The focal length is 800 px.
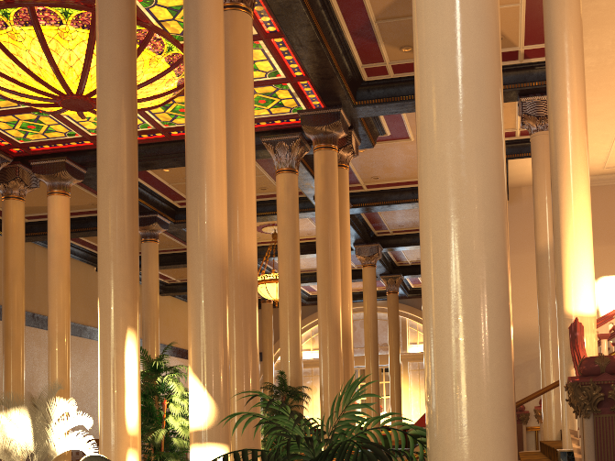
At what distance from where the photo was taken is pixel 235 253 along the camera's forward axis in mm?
7818

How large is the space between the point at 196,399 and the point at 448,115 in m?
4.28

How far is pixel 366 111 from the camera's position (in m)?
12.3

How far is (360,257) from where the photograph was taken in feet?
66.4

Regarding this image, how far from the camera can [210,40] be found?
7483 mm

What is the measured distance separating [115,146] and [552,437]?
23.0ft

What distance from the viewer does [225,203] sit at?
722cm

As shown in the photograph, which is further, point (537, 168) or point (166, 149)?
point (166, 149)

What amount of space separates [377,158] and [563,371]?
872cm

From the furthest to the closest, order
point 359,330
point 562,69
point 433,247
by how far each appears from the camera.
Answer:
point 359,330 > point 562,69 > point 433,247

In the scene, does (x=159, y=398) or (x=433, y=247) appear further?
(x=159, y=398)

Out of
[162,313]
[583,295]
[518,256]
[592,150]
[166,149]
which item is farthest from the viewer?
[162,313]

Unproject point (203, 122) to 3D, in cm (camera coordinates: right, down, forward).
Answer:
(-90, -90, 728)

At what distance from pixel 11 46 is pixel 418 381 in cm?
2032

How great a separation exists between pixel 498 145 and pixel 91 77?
840cm

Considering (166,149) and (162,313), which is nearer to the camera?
(166,149)

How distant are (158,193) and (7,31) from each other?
696 centimetres

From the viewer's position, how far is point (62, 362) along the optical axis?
43.8ft

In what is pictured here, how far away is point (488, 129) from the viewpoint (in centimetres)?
312

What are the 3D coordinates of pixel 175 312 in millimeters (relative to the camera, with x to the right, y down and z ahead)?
(-4429, 2811, 27441)

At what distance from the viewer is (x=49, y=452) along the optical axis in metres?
13.0

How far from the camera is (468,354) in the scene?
288 centimetres

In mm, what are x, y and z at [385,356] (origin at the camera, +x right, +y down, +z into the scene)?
(2800, 4479, 28197)
